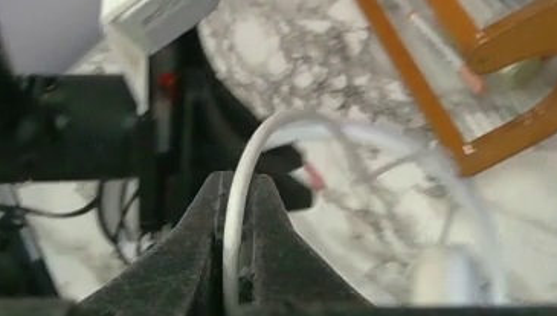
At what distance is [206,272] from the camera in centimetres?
9.0

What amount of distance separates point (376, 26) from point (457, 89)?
11.2 centimetres

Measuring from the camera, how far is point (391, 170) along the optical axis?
638 mm

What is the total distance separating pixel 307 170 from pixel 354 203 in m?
0.061

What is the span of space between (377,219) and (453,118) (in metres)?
0.121

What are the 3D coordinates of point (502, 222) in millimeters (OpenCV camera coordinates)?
(192, 54, 574)

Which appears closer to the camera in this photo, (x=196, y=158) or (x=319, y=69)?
(x=196, y=158)

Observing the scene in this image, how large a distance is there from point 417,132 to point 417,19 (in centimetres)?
11.8

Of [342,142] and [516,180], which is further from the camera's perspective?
[342,142]

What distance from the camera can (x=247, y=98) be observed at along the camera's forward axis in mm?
755

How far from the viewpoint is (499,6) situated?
1.982ft

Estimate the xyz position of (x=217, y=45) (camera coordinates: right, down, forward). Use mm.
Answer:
(-75, -141, 813)

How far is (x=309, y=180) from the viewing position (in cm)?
66.9

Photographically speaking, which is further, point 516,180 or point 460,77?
point 460,77

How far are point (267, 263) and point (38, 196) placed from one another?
2.605 feet

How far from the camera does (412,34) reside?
0.693 metres

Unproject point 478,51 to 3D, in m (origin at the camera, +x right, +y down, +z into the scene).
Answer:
(0.140, -0.075, 0.460)

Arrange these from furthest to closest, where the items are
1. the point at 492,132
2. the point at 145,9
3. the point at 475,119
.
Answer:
the point at 475,119 → the point at 492,132 → the point at 145,9

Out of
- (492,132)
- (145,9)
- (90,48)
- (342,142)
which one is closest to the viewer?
(145,9)

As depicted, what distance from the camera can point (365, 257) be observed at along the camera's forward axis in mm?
612

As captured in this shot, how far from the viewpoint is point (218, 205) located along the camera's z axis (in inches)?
4.67

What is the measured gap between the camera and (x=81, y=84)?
0.331 m

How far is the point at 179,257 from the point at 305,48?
26.50 inches
